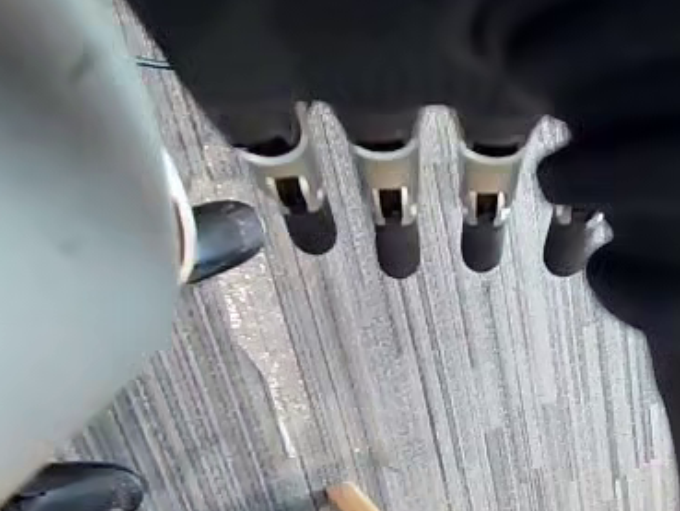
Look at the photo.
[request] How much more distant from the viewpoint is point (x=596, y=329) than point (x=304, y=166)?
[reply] 64.1 centimetres
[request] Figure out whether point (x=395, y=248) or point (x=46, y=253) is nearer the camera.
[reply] point (x=46, y=253)
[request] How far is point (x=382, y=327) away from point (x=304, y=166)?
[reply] 54.4 centimetres
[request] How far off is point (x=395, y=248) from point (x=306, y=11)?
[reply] 10.8 centimetres
